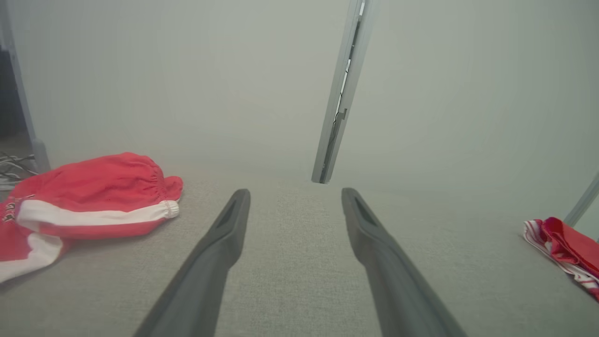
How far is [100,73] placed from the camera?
642 mm

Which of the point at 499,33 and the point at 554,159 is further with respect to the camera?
the point at 554,159

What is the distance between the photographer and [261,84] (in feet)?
2.17

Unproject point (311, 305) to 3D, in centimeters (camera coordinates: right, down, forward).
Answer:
(1.2, 12.2, 22.1)

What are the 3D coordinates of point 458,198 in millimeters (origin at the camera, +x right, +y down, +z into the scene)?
(588, 70, 833)

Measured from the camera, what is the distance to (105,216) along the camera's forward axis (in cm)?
24.4

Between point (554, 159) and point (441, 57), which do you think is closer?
point (441, 57)

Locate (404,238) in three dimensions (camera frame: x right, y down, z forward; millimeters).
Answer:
(159, 89, 344)

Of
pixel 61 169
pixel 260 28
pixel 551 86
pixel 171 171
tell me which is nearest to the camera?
pixel 61 169

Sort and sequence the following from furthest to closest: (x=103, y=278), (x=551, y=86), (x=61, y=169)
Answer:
(x=551, y=86), (x=61, y=169), (x=103, y=278)

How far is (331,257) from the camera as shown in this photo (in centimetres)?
28.0

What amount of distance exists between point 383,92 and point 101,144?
91.3cm

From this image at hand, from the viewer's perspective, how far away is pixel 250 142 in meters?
0.74

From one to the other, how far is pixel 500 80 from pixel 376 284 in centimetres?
89.6

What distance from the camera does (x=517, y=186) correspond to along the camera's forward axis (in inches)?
32.01

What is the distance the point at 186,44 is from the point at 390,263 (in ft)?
2.47

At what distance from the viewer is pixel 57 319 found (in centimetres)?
17.1

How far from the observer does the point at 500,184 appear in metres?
0.81

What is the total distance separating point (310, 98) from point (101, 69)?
0.61 m

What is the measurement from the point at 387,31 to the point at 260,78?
1.218 ft

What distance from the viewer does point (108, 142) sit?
73.2 cm

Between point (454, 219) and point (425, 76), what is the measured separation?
44.5 centimetres

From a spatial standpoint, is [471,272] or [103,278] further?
[471,272]
